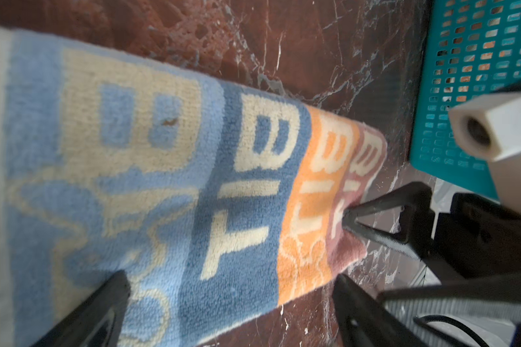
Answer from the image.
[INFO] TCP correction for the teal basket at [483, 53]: 28.8 cm right, then 8.1 cm up
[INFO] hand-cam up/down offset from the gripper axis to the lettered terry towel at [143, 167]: 4.7 cm up
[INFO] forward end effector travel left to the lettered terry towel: 1.6 cm
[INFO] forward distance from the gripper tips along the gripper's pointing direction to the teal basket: 20.4 cm
